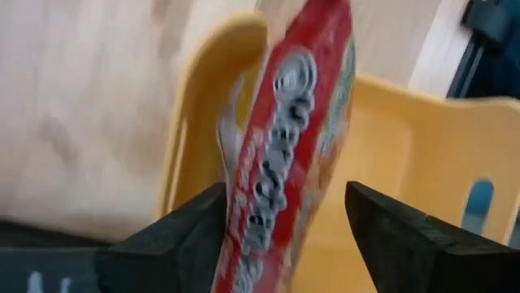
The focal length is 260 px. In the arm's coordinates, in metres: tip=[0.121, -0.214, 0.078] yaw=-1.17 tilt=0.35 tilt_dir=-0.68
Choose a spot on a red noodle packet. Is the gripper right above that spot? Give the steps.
Red noodle packet: at (283, 154)
Spot straight below the gripper: (286, 194)
Offset right in the picture ≈ -0.012 m
Offset up in the picture ≈ 0.023 m
Picture right, in the arm's axes = (cos(yaw), sin(yaw)) = (cos(-1.17), sin(-1.17)) = (0.390, -0.921)
Picture up, in the arm's axes = (-sin(yaw), cos(yaw)) = (0.921, 0.390)
Move = offset right * picture right + offset up * picture up = -0.012 * (0.390, -0.921) + 0.023 * (0.921, 0.390) = (0.017, 0.020) m
New position = tip + move = (0.121, -0.214) + (0.017, 0.020) = (0.138, -0.194) m
Length of the move = sqrt(0.017^2 + 0.020^2) = 0.026 m
Lined up (within 0.02 m)? 0.026 >= 0.02, so no
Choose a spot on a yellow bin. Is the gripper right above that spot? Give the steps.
Yellow bin: at (422, 138)
Spot straight below the gripper: (286, 194)
Offset right in the picture ≈ 0.140 m
Offset up in the picture ≈ 0.008 m
Picture right, in the arm's axes = (cos(yaw), sin(yaw)) = (cos(-1.17), sin(-1.17)) = (0.390, -0.921)
Picture up, in the arm's axes = (-sin(yaw), cos(yaw)) = (0.921, 0.390)
Move = offset right * picture right + offset up * picture up = 0.140 * (0.390, -0.921) + 0.008 * (0.921, 0.390) = (0.062, -0.126) m
New position = tip + move = (0.121, -0.214) + (0.062, -0.126) = (0.183, -0.340) m
Length of the move = sqrt(0.062^2 + (-0.126)^2) = 0.140 m
Lined up (within 0.02 m)? 0.140 >= 0.02, so no
